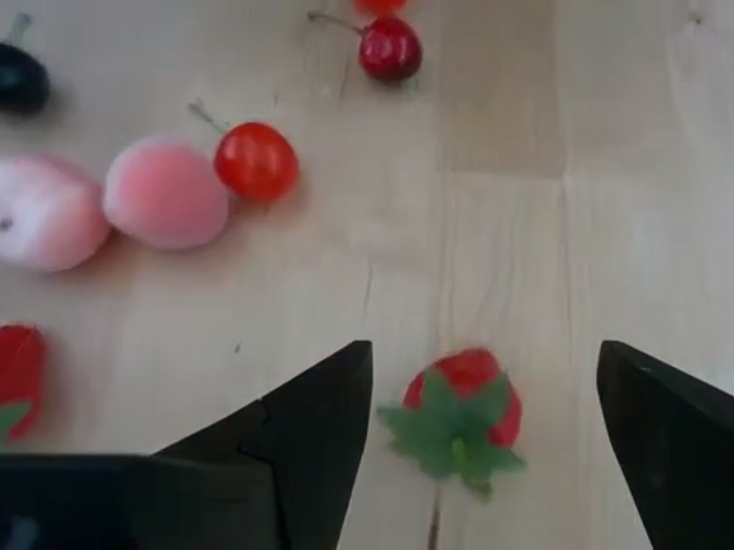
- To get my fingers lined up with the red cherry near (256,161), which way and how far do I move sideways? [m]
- 0.064 metres to the left
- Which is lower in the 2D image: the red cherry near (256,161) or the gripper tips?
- the gripper tips
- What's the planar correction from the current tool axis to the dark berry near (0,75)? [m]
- 0.147 metres to the left; 0.063 metres up
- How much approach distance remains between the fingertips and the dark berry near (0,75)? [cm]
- around 7.2 centimetres
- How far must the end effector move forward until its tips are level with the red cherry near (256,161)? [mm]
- around 60 millimetres
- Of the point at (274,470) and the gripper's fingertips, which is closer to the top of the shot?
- the gripper's fingertips
